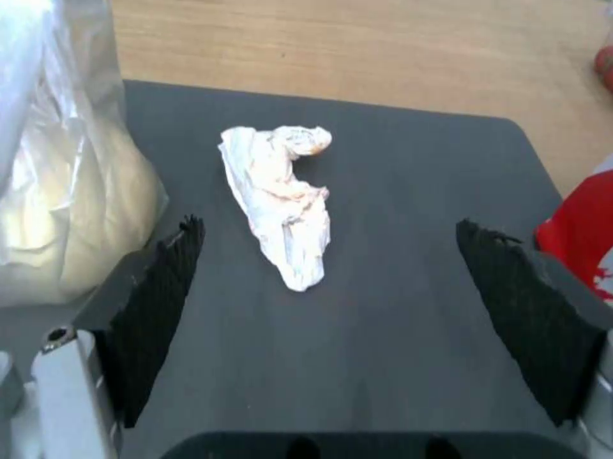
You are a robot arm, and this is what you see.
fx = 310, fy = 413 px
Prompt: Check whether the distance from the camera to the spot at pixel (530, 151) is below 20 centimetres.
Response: no

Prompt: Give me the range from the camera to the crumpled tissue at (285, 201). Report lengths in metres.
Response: About 0.188 metres.

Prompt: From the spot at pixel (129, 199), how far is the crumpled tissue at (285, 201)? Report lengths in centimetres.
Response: I get 8.2 centimetres.

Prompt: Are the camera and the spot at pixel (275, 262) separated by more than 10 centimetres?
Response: yes

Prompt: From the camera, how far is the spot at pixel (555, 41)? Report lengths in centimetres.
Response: Roughly 42.2 centimetres from the viewpoint.

